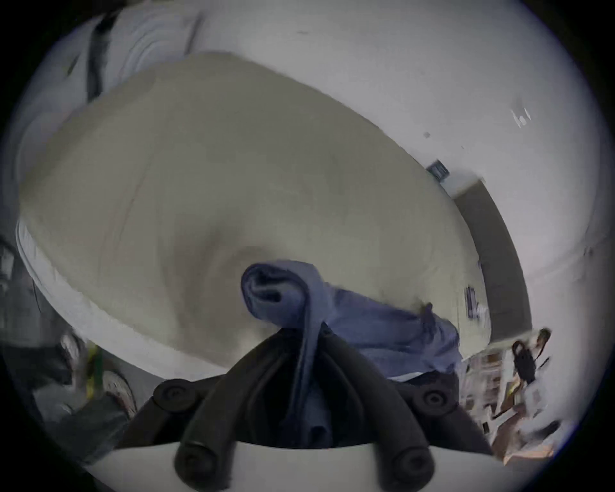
Looking at pixel (345, 373) and pixel (404, 160), what sits nearer the lens is pixel (345, 373).
From the camera's viewpoint, the closer of pixel (323, 108) and pixel (224, 163) is pixel (224, 163).
Looking through the camera, pixel (196, 363) is about sixteen centimetres away.
